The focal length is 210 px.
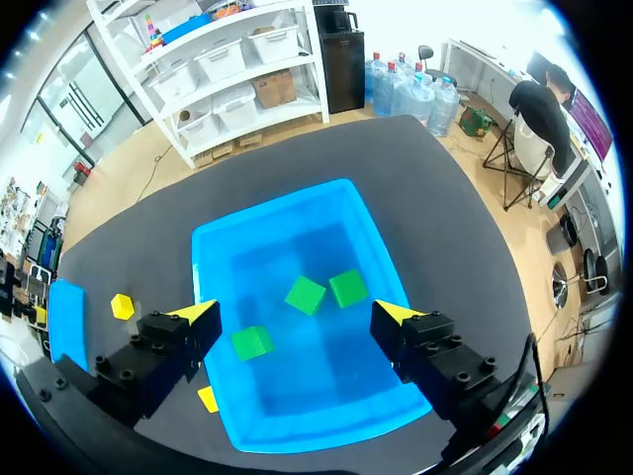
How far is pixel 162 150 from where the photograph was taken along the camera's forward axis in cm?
170.1

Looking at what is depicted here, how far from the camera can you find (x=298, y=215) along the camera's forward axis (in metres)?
0.208

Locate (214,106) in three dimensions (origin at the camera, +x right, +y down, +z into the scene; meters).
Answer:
(-0.611, -0.847, 1.135)

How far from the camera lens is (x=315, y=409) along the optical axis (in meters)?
0.161

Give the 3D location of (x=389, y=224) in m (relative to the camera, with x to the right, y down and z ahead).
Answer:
(0.104, -0.009, 0.244)

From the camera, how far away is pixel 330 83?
1.218 m

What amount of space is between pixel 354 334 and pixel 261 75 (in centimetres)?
152.0

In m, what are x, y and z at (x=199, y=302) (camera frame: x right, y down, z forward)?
(-0.096, 0.064, 0.166)

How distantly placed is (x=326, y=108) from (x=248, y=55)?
72.8 cm

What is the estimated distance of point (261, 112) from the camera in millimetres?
1356

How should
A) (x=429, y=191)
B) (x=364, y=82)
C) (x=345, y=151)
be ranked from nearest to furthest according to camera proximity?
1. (x=429, y=191)
2. (x=345, y=151)
3. (x=364, y=82)

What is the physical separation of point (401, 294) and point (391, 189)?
169 mm

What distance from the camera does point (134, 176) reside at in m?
1.648

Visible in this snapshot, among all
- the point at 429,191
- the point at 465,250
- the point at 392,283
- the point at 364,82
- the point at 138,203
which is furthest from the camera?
the point at 364,82

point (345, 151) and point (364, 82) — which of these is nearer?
point (345, 151)

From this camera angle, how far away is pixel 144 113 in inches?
82.17

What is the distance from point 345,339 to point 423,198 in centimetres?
20.7

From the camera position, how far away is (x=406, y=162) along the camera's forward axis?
0.921 feet

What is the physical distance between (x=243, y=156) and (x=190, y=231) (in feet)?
0.509

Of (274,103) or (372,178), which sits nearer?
(372,178)

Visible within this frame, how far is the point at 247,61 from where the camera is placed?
1024mm

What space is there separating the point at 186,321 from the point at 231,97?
148.8 centimetres
